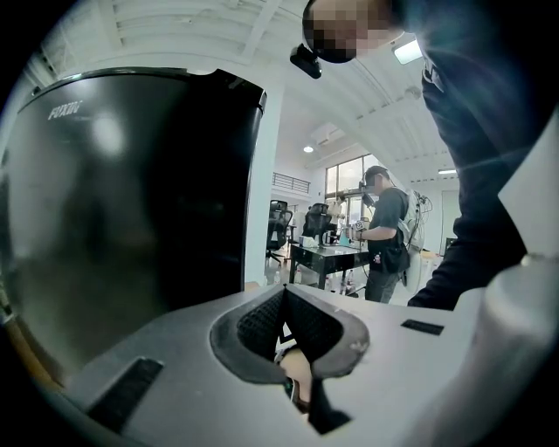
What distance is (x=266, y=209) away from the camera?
1.03m

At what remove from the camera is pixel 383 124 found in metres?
1.61

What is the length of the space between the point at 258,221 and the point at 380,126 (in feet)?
8.72

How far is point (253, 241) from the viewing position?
1.00 metres

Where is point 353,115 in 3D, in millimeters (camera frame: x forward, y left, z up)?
(1566, -1095, 1592)

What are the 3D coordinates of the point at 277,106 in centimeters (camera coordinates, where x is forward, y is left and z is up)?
(97.3, 4.1, 102.2)

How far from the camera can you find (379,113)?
1443 millimetres

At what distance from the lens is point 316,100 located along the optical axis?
4.614ft

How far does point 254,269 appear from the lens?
3.352 feet

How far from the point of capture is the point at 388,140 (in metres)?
1.99

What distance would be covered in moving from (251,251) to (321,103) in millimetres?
2076

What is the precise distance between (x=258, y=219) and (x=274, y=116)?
0.90 meters

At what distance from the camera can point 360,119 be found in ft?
5.30

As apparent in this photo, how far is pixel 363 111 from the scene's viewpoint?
5.171 feet

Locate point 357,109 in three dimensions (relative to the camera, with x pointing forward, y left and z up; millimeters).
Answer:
(1573, -1215, 1763)
